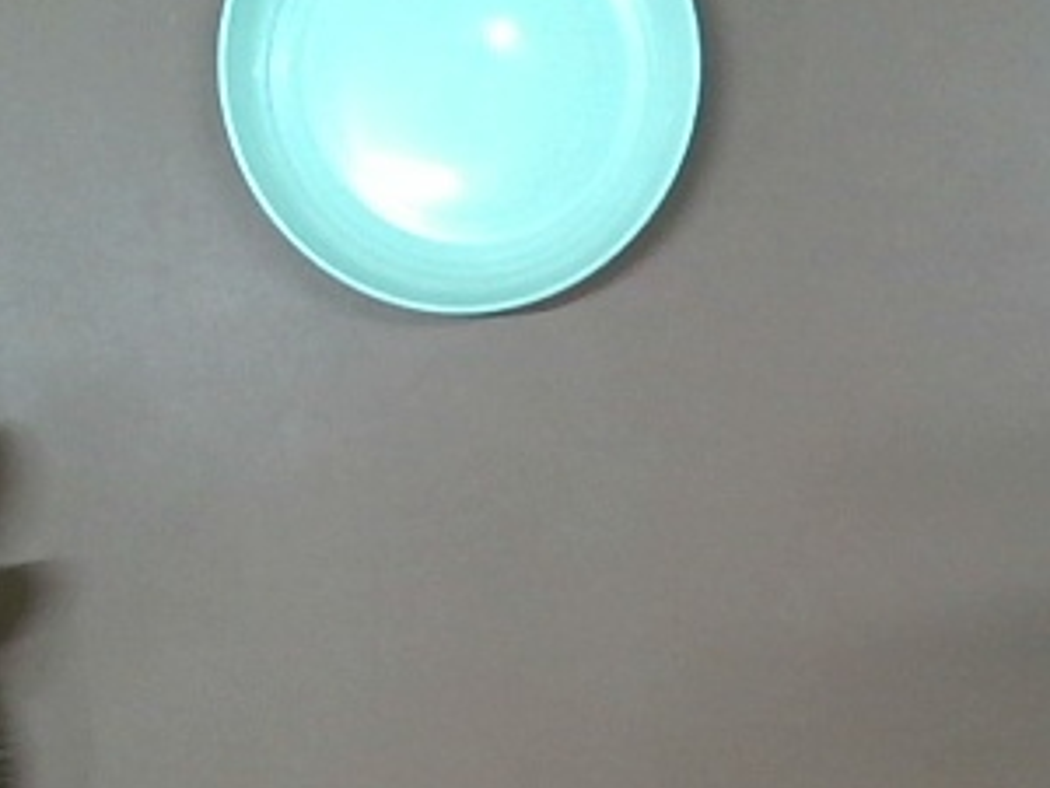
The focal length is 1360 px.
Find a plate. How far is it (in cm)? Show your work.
Location: (456, 19)
Edge pixels: (222, 63), (698, 63)
Span in pixels = 698 - 222 = 476 px
Actual span ≈ 19.7 cm
Depth = focal length × actual span / span in pixels = 1360 × 19.7 / 476 = 56.3 cm
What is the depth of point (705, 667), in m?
0.614
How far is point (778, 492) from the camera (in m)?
0.600
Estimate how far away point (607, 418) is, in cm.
59.7
